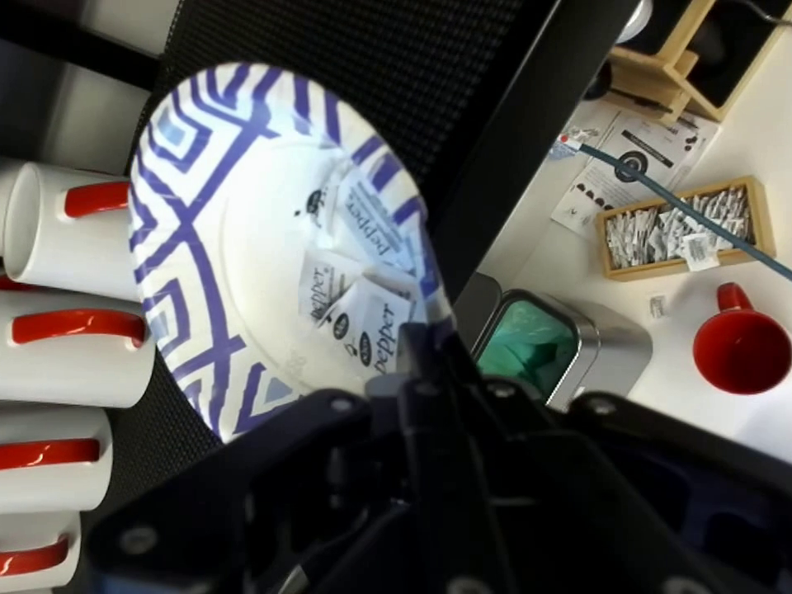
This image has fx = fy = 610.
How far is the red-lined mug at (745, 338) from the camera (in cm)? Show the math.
Physical span ≈ 9.1 cm
Opposite edges: (707, 380), (767, 316)
Apparent span = √((767 - 707)² + (380 - 316)²) = 88 px
Distance = focal length · physical span / apparent span = 610 · 9.1 / 88 = 63.1 cm
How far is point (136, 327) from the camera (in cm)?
41.5
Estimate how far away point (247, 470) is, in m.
0.100
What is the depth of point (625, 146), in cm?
84.8
